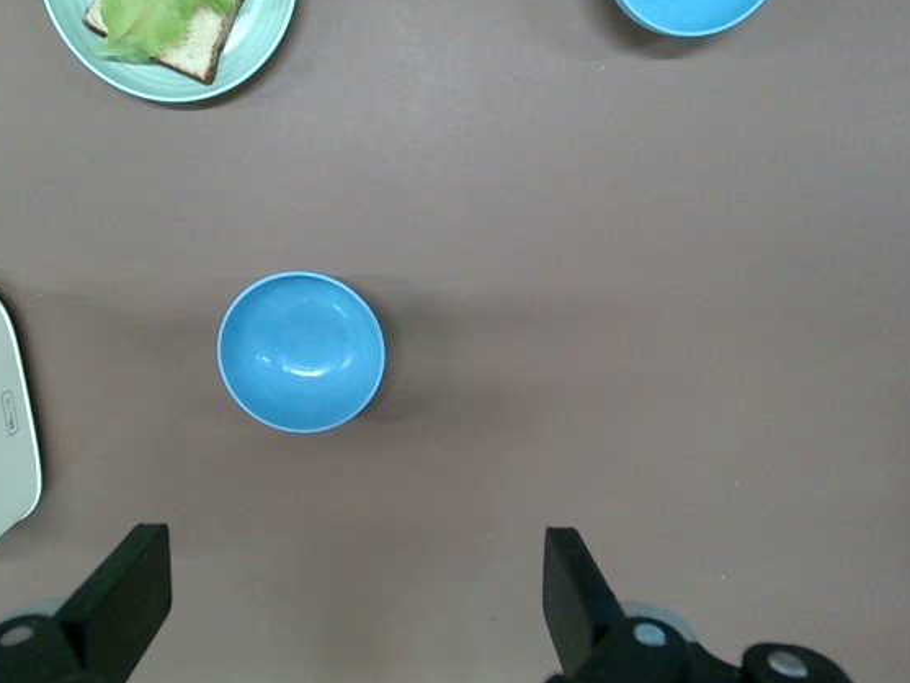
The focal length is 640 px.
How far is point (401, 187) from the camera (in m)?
0.53
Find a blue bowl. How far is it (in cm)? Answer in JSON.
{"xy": [301, 352], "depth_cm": 56.0}
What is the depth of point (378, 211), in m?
0.54
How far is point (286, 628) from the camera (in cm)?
62.3
